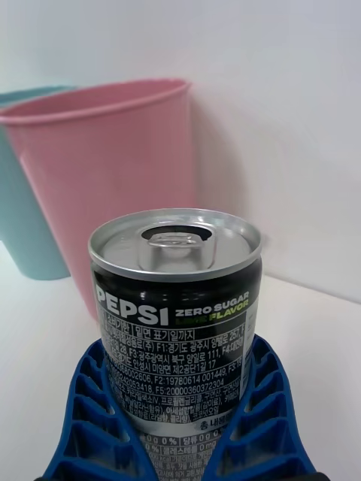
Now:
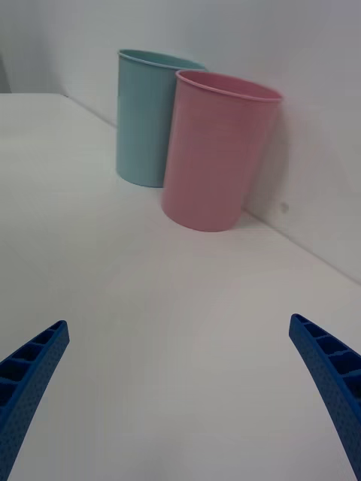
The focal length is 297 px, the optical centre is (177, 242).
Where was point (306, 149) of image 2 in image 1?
[261, 145]
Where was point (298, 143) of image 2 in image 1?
[246, 140]
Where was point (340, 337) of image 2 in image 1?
out of view
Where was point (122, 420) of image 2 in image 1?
out of view
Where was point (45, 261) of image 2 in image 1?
out of view
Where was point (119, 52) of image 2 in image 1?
out of view
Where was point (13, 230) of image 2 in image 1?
out of view
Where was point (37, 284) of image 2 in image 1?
out of view
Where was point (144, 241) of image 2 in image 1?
[60, 396]
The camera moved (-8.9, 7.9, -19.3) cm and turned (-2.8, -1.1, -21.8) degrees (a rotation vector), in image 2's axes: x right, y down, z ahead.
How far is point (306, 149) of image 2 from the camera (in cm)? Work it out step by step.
In image 1: (261, 145)
Lens distortion: small
Without the rotation = (261, 145) rotated by (2.8, 1.1, 21.8) degrees = (302, 169)
Shift in y = 169 - 149 = 20 px
Pixels from centre = 169 - 242 = -73 px
Depth = (focal length * move down - pixels from centre * move ahead) / shift = (297 * 7.9 - (-73) * (-19.3)) / 20 = (2346.3 - 1408.9) / 20 = 937.4 / 20 = 46.9 cm
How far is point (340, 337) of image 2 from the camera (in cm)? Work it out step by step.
In image 1: out of view, so can't triangulate
Estimated depth ≈ 37.7 cm
